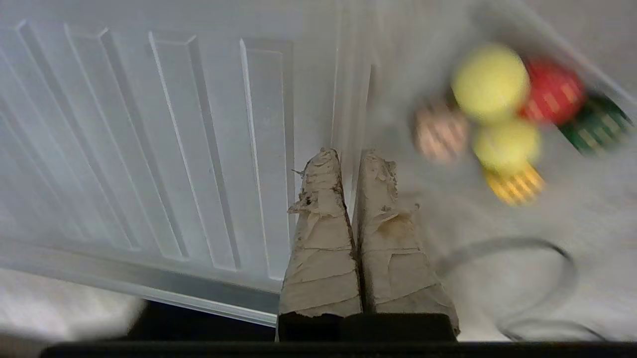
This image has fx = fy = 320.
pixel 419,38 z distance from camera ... 22.9 cm.
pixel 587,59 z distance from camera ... 26.4 cm.
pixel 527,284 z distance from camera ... 36.6 cm.
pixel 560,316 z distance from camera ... 38.3 cm.
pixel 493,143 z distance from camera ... 22.0 cm.
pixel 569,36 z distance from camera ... 24.7 cm.
